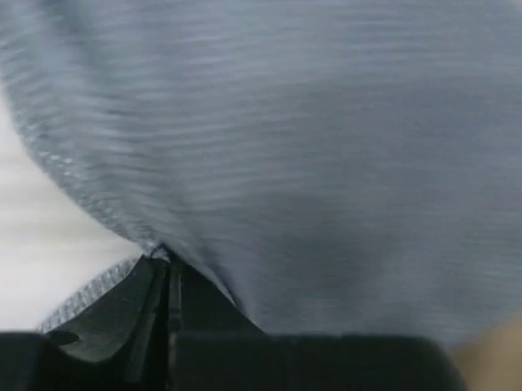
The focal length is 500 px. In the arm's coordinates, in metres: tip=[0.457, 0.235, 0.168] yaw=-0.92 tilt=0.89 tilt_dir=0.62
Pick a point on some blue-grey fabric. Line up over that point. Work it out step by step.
Blue-grey fabric: pixel (279, 83)
Spot straight below the gripper: (175, 236)
Gap right in the image ~ 0.041 m
Gap up in the image ~ 0.061 m
Image right, in the arm's axes = (cos(yaw), sin(yaw)) = (cos(-0.92), sin(-0.92)) = (0.606, -0.796)
Image up, in the arm's axes = (-sin(yaw), cos(yaw)) = (0.796, 0.606)
Move = gap right * image right + gap up * image up = 0.041 * (0.606, -0.796) + 0.061 * (0.796, 0.606) = (0.073, 0.004) m
Goal = tip + move = (0.457, 0.235) + (0.073, 0.004) = (0.530, 0.239) m
Distance to move = sqrt(0.073**2 + 0.004**2) = 0.073 m
Already lined up (within 0.02 m)? 0.073 >= 0.02, so no
